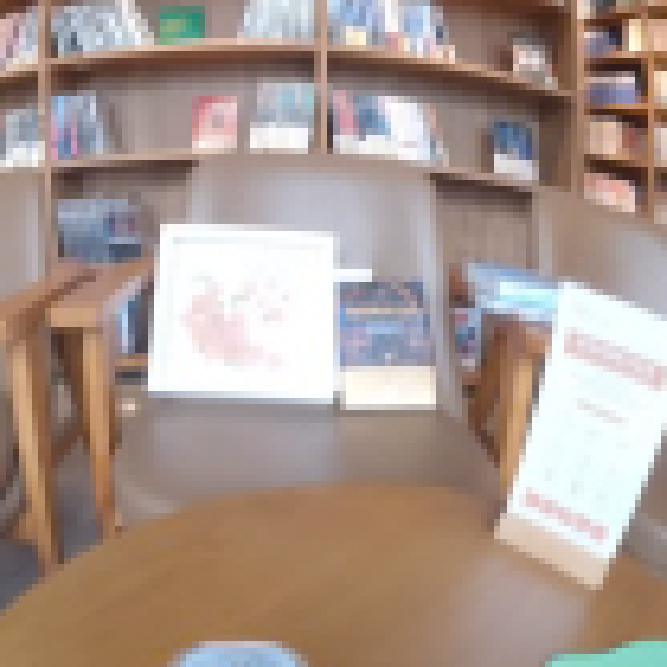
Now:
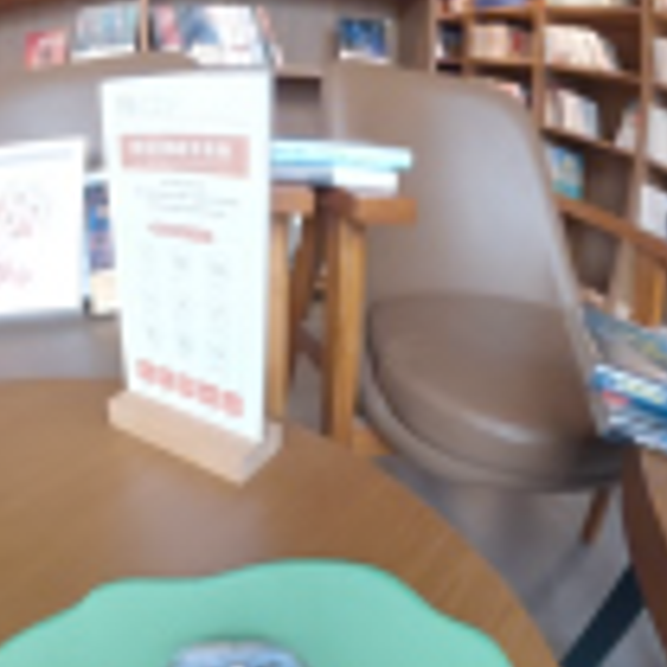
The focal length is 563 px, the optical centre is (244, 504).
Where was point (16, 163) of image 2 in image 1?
[268, 249]
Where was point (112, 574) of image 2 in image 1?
[550, 649]
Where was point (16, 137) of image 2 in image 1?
[260, 221]
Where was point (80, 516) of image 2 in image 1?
[510, 607]
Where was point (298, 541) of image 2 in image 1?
[640, 628]
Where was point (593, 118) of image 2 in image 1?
out of view
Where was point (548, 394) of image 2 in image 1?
out of view
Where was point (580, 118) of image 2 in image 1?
out of view
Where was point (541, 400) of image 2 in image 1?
out of view
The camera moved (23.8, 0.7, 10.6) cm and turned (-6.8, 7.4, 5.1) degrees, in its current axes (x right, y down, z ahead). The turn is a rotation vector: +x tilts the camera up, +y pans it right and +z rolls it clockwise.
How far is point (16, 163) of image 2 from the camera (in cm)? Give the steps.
In image 1: (268, 249)
Lens distortion: too large to triangulate
Estimated depth: about 68.6 cm
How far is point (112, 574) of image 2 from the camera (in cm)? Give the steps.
In image 1: (550, 649)
Lens distortion: too large to triangulate
Estimated depth: about 26.9 cm
